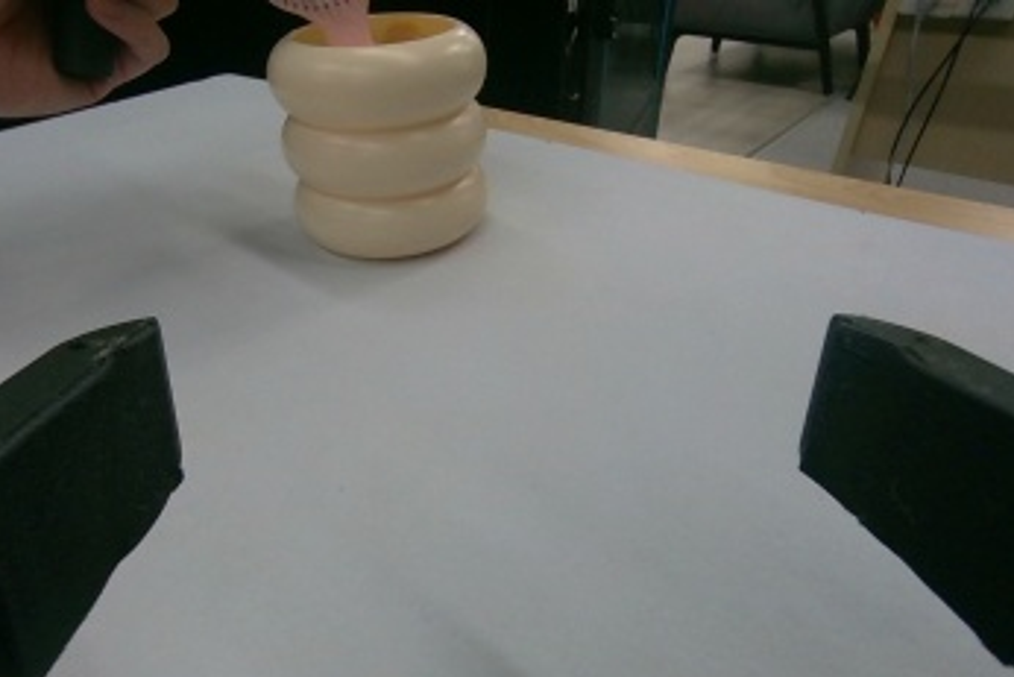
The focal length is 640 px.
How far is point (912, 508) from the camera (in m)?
0.074
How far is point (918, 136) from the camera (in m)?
1.232
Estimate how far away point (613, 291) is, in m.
0.286
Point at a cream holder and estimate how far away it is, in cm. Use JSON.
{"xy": [376, 133], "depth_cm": 28.3}
